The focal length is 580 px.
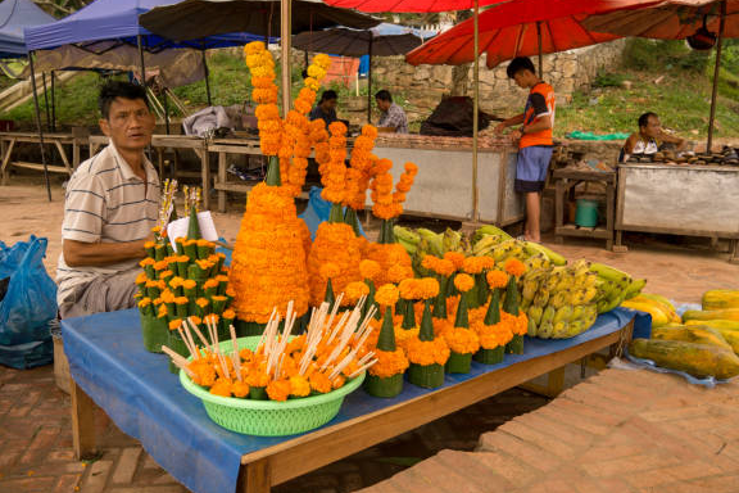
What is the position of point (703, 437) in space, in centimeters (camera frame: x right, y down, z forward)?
(126, 72, 220)

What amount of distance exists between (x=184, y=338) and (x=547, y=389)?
2.20 metres

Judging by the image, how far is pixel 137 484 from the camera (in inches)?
87.4

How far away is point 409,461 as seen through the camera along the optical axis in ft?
8.10

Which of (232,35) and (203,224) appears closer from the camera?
(203,224)

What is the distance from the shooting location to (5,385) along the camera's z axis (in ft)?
9.96

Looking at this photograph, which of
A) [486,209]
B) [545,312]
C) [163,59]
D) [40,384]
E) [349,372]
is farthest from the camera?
[163,59]

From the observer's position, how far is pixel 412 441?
2649mm

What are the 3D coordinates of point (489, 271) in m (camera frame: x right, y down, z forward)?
(0.45, 0.09, 2.15)

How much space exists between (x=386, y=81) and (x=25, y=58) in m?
9.11

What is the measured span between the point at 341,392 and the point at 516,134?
5.87m

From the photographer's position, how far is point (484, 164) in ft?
22.2

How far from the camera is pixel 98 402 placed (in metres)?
1.95

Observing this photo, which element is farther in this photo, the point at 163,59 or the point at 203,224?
the point at 163,59

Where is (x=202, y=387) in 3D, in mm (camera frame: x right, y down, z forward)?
(-424, 356, 1456)

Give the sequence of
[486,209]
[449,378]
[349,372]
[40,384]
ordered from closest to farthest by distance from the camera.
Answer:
[349,372], [449,378], [40,384], [486,209]

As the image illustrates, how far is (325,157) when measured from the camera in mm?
1972

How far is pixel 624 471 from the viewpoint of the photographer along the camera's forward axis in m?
1.91

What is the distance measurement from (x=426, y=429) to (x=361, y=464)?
0.43m

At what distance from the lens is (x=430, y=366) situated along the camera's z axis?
1748 mm

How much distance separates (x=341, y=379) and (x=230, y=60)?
19355mm

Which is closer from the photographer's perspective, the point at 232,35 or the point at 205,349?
the point at 205,349

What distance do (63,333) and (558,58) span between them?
1462 centimetres
